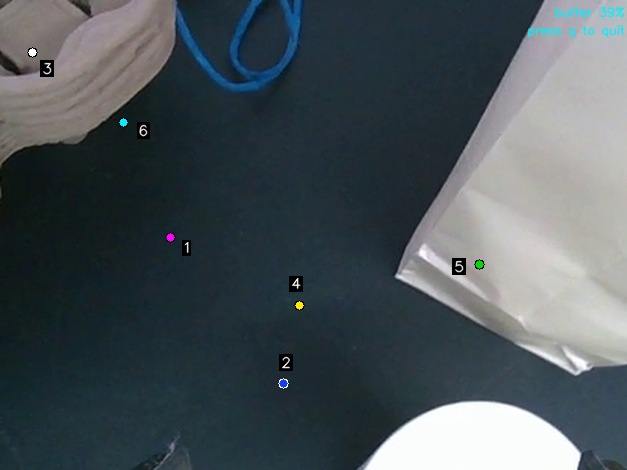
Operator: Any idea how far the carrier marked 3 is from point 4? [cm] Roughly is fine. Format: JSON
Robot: {"estimate_cm": 17}
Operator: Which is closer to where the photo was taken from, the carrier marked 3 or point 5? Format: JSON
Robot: {"estimate": "point 5"}
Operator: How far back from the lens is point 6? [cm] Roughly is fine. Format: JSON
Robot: {"estimate_cm": 33}
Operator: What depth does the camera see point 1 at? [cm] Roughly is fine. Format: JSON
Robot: {"estimate_cm": 31}
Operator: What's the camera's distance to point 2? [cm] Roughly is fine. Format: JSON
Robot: {"estimate_cm": 29}
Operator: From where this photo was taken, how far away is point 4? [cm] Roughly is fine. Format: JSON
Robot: {"estimate_cm": 31}
